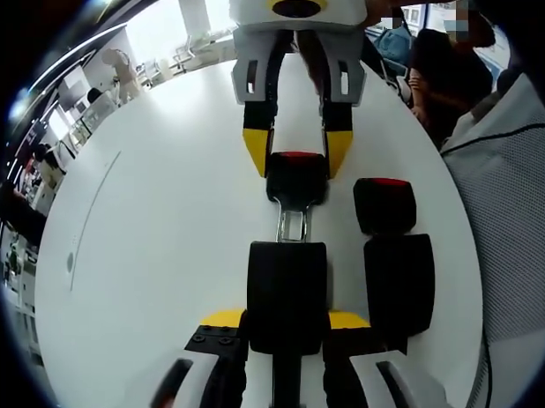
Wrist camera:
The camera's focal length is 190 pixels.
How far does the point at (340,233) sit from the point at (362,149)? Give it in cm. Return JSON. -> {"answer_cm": 10.9}
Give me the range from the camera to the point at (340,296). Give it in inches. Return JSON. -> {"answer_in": 4.6}
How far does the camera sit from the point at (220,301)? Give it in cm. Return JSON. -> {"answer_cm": 12.5}
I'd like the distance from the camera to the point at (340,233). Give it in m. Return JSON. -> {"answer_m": 0.143}
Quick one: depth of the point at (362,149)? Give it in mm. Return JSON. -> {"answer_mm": 190}
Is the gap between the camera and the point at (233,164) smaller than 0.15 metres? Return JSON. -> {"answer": false}
